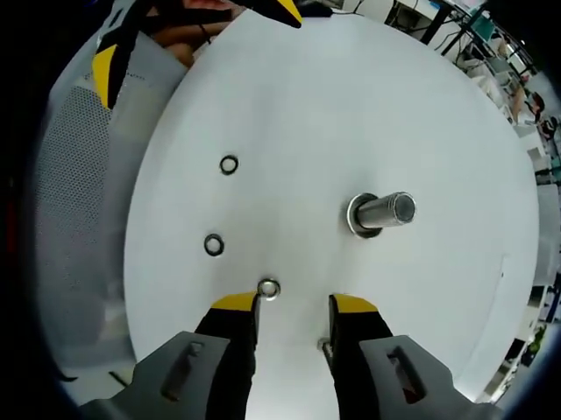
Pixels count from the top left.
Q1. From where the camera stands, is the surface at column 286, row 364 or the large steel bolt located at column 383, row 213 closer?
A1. The large steel bolt located at column 383, row 213

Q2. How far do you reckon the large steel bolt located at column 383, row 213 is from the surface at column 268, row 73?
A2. 18.7 cm

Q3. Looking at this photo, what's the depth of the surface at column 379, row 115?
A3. 16.1 cm

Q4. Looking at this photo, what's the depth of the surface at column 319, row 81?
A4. 16.4 cm

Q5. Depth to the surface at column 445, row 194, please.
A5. 15.4 cm

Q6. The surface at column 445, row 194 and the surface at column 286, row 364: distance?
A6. 24.7 cm

